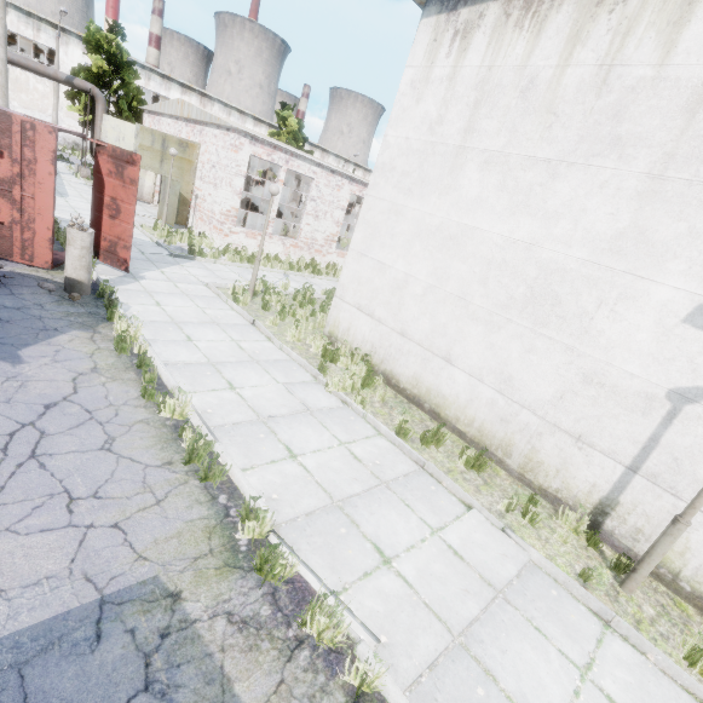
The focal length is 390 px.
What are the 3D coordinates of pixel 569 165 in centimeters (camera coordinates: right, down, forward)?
(361, -308, 659)

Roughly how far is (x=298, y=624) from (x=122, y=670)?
1.38 meters

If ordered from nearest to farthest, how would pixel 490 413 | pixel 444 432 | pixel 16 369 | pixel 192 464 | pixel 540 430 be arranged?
1. pixel 192 464
2. pixel 16 369
3. pixel 540 430
4. pixel 490 413
5. pixel 444 432

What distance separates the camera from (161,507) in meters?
4.17

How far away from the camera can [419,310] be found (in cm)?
869

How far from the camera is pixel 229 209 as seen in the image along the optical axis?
1754 centimetres

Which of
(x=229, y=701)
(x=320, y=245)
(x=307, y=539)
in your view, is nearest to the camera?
(x=229, y=701)

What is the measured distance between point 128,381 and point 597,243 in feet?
25.6

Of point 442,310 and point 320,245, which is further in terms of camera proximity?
point 320,245

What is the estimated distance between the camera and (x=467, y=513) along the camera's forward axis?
570 centimetres

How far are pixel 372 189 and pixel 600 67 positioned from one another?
479cm

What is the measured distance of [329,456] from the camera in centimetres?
601

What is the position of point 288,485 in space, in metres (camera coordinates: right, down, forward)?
(-0.85, 1.80, 5.12)

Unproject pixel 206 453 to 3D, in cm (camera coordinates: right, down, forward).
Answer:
(-191, 134, 502)

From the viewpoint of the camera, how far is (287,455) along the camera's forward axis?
570 cm

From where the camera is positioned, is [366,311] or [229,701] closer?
[229,701]

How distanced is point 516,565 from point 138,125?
2101 cm

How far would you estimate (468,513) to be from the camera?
18.7ft

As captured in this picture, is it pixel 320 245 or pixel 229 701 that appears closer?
pixel 229 701

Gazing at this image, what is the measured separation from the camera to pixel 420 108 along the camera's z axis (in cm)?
861

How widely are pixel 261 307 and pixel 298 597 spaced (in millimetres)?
9003

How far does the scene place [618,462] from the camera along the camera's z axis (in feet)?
20.1

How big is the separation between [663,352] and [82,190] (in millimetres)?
25594
